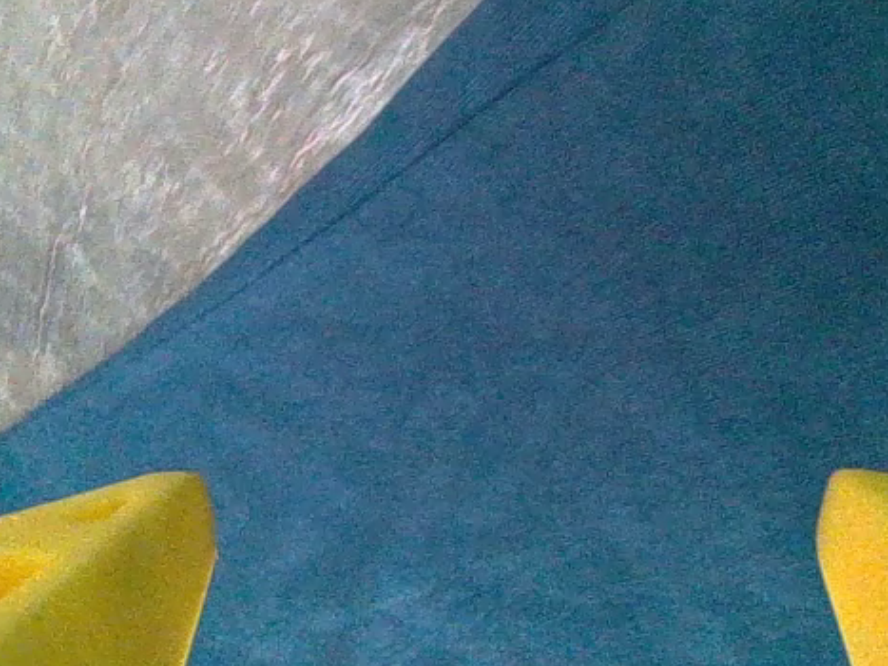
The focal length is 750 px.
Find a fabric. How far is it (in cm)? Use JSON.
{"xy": [729, 217], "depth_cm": 12.2}
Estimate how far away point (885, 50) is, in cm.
10.5
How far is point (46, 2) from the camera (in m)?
0.182
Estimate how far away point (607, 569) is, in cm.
15.4
